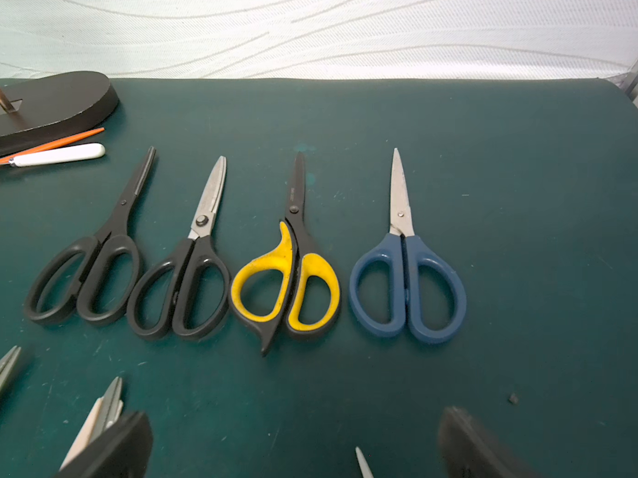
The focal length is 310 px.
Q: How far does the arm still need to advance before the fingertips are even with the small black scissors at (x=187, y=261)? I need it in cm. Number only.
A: 13.3
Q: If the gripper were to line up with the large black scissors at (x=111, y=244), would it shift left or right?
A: left
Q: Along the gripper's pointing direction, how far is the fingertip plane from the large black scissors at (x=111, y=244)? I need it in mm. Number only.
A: 149
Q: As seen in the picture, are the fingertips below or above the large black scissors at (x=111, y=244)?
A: below
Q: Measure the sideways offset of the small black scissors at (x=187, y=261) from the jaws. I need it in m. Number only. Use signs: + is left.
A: 0.067
